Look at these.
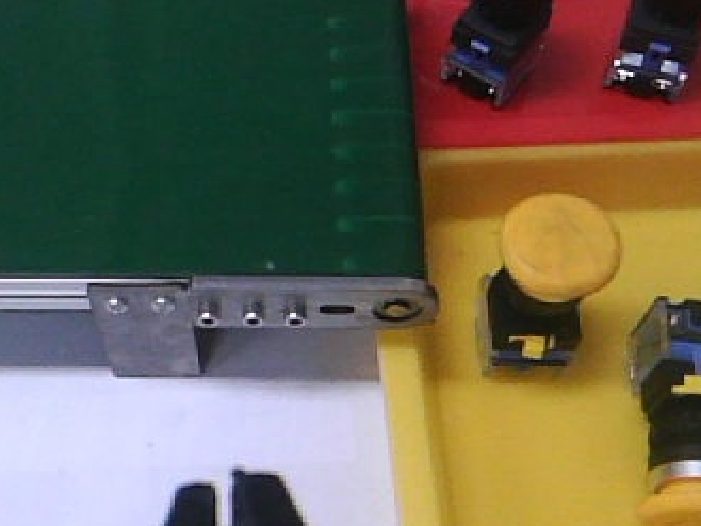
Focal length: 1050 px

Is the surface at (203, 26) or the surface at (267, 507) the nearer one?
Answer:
The surface at (267, 507).
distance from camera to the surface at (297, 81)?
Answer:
38.1 centimeters.
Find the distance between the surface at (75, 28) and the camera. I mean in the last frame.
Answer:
38.7 centimeters.
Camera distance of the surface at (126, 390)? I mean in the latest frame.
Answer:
39.3 centimeters.
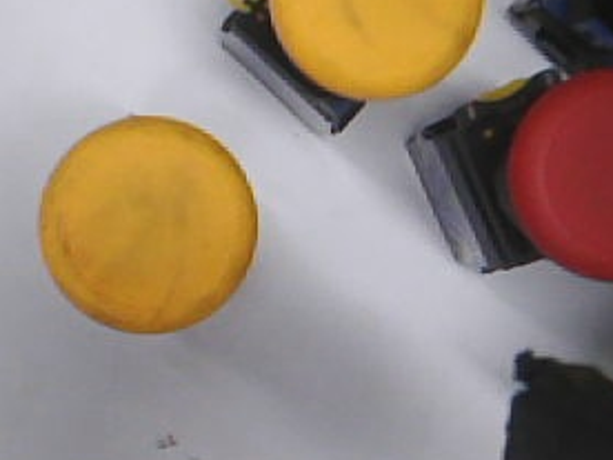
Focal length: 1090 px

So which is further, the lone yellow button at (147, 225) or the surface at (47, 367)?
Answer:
The surface at (47, 367).
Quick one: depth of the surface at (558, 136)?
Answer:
20.2 centimeters.
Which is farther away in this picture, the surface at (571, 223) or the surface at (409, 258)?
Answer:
The surface at (409, 258).
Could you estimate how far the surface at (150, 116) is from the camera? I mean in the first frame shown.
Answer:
36.9 centimeters.
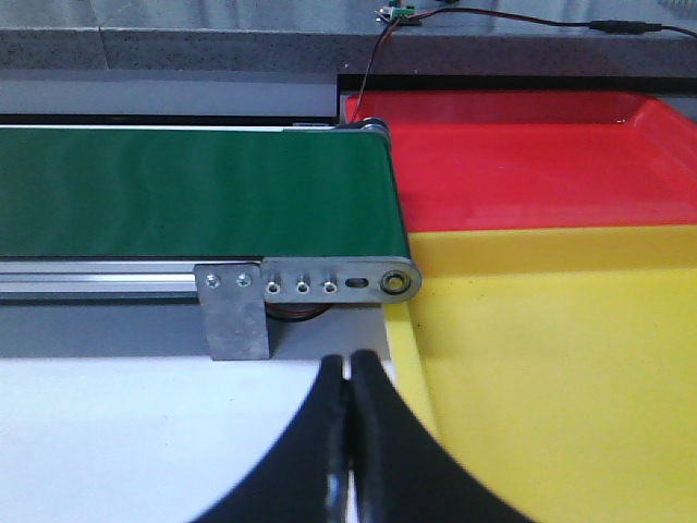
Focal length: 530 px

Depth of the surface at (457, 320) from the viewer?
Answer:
33.0 centimeters.
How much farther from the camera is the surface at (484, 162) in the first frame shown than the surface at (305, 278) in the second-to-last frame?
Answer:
14.8 centimeters.
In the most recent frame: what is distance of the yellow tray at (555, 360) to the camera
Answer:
30.7 centimeters.
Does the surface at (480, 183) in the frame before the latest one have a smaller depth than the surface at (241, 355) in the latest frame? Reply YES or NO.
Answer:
YES.
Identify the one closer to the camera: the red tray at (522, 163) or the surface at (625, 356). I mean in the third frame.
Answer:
The surface at (625, 356).
